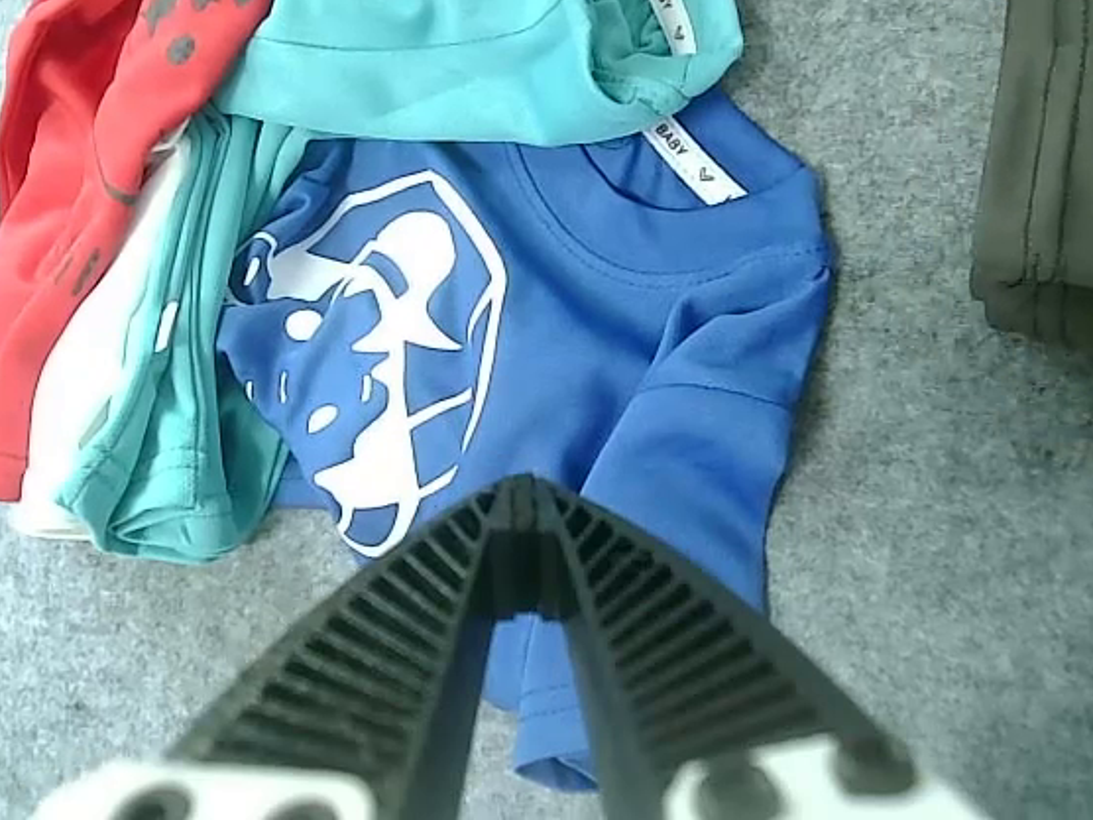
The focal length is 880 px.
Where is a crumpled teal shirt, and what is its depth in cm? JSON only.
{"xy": [453, 32], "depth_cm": 27.1}
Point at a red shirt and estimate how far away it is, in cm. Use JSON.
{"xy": [73, 152], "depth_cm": 32.0}
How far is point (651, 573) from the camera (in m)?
0.104
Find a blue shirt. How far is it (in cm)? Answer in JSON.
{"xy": [630, 319], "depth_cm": 26.6}
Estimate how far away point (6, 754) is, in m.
0.326
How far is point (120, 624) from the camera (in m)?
0.320
